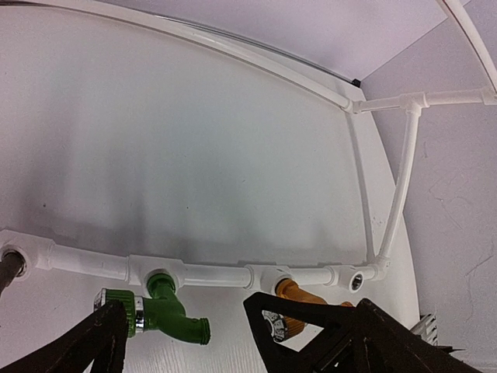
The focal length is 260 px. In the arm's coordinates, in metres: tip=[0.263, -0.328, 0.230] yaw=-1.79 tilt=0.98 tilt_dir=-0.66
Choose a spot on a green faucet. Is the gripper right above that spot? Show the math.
Green faucet: at (161, 312)
Where the gripper would land: (164, 300)
Error right in the image ≈ -0.004 m
Error up in the image ≈ -0.009 m
Image right, in the arm's axes = (cos(yaw), sin(yaw)) = (cos(-1.79), sin(-1.79)) = (-0.217, -0.976)
Image up, in the arm's axes = (-sin(yaw), cos(yaw)) = (0.976, -0.217)
Move = error right × image right + error up × image up = -0.004 × (-0.217, -0.976) + (-0.009) × (0.976, -0.217) = (-0.008, 0.006) m
Target = tip + move = (0.263, -0.328) + (-0.008, 0.006) = (0.255, -0.322) m
Distance to move = √((-0.008)² + 0.006²) = 0.010 m
Lined up (within 0.02 m)? 0.010 < 0.02, so yes
